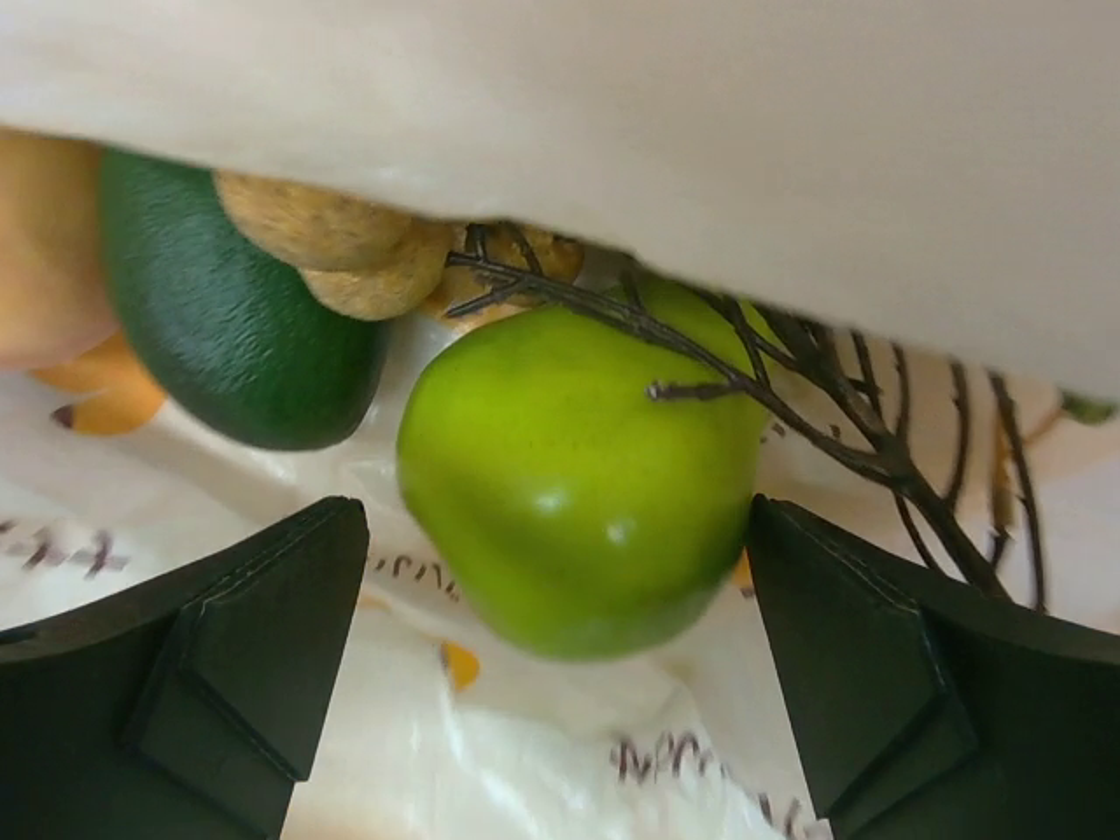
**To bring the green apple toward the dark green fruit at pixel [217, 315], should the gripper drag it leftward in the image?**
yes

**For a viewer looking at a mirror reflection of this photo, which item sits on the left-hand side, the green apple or the dark branching twig?**
the dark branching twig

**Turning the image 90 degrees counterclockwise, in which half would the dark branching twig land, top or bottom?**
top

